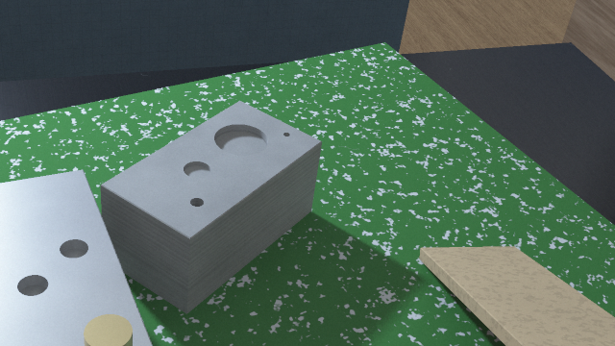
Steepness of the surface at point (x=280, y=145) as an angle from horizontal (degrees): 0
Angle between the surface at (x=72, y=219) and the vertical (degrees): 90
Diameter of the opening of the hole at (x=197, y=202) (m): 0.007
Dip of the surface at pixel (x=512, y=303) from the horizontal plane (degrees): 25
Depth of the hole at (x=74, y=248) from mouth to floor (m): 0.006
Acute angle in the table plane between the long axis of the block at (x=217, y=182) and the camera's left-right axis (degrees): 55
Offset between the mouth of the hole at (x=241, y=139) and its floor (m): 0.005
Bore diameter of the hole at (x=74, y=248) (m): 0.013
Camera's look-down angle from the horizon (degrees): 37
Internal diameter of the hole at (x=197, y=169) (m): 0.015
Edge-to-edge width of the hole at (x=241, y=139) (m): 0.031
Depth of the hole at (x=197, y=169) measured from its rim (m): 0.003
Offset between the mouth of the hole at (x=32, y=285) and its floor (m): 0.006
